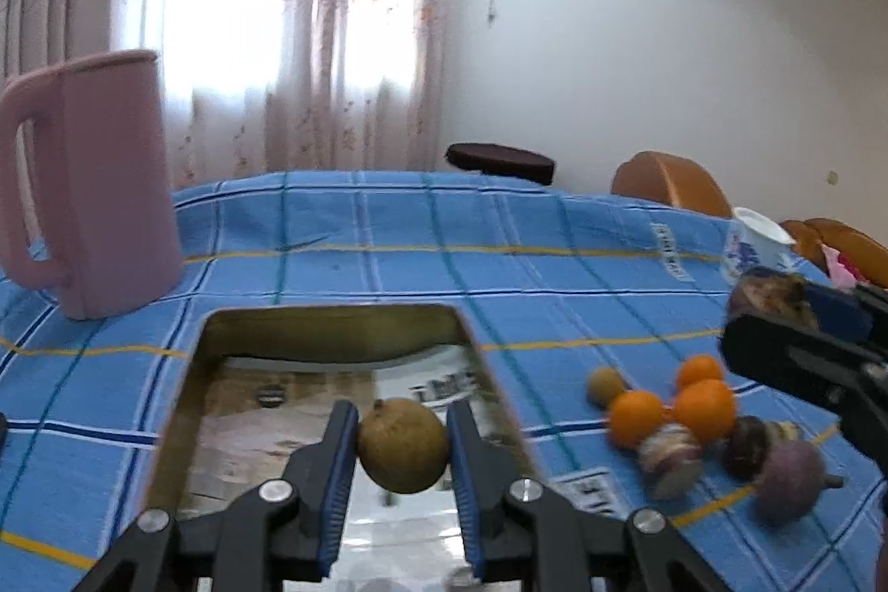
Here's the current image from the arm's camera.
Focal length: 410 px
Width of the small round brown-green fruit seen at (404, 446) please. I need it in cm. Roughly is fine. Write numbers in words.
Three centimetres
Which lies at a shorter distance from the camera: the small round brown-green fruit seen at (404, 446) or the tall pink jug?
The small round brown-green fruit
